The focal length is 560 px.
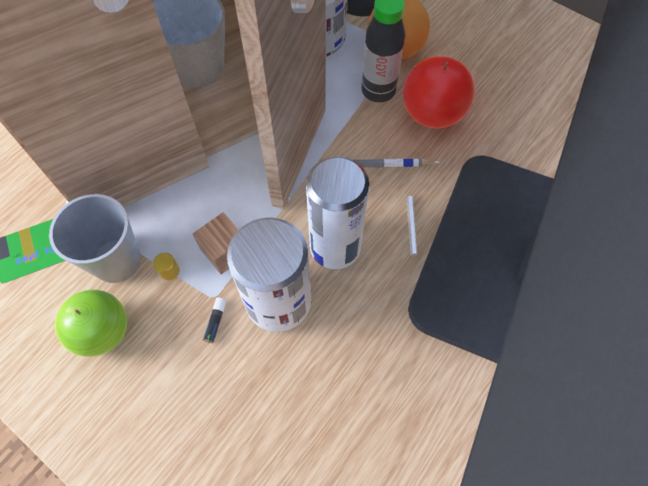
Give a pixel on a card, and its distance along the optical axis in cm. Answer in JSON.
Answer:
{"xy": [27, 252], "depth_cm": 58.3}

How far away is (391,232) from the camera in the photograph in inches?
23.31

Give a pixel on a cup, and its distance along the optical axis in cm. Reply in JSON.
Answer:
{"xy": [95, 236], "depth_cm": 56.7}

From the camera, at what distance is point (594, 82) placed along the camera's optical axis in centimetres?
49.9

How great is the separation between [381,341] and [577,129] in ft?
0.864

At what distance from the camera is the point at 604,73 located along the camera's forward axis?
1.532ft

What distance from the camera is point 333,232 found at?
0.491m

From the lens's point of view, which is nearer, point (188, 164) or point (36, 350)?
point (36, 350)

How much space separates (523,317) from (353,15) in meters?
0.486

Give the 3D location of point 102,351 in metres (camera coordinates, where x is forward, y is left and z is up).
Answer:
(0.508, 0.202, -0.099)

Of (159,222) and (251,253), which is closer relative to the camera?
(251,253)

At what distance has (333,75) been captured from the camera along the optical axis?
68.4 centimetres

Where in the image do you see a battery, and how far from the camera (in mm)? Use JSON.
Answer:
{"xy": [215, 320], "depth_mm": 541}

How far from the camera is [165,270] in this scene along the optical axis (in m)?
0.548

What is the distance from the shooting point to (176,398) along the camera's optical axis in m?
0.520

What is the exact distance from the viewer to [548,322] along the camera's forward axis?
0.336 meters

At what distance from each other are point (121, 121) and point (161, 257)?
13.5 cm

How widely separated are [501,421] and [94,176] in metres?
0.424

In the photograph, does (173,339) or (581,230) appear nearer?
(581,230)

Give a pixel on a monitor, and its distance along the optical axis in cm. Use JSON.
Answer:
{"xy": [569, 289], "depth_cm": 31.9}

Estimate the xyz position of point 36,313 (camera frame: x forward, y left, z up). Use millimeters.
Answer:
(556, 287, -70)
